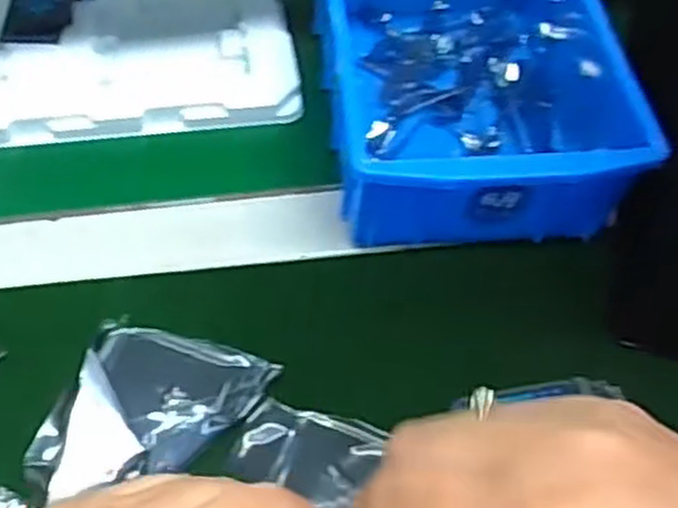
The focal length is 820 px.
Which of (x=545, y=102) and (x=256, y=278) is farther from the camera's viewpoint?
(x=545, y=102)

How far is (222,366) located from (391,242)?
10.5 cm

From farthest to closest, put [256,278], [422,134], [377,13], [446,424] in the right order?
[377,13] → [422,134] → [256,278] → [446,424]

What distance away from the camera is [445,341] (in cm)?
39.4

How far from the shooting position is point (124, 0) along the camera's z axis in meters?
0.503

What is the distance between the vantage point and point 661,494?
186 mm

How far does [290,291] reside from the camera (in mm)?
402

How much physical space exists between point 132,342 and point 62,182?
0.623 ft

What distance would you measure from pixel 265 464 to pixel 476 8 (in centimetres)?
31.7

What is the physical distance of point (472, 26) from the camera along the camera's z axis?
515 millimetres

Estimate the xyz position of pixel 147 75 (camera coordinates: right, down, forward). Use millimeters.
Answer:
(-112, -102, 466)

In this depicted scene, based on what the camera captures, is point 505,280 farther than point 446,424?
Yes

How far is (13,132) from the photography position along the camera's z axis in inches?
17.13

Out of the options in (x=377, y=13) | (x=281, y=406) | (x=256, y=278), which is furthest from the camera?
(x=377, y=13)

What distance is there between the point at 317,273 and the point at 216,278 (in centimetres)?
5.0

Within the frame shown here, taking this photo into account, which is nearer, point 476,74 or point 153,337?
point 153,337

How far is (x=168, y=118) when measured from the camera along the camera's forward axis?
0.456 m

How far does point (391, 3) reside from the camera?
0.513m

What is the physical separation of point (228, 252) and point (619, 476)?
0.256 m

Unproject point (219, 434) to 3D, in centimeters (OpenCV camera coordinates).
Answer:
(-5.2, 7.9, 34.7)

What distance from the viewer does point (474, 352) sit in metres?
0.391

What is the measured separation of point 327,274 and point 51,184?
0.212m

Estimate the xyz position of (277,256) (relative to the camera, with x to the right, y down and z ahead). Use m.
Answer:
(-0.032, 0.002, 0.411)
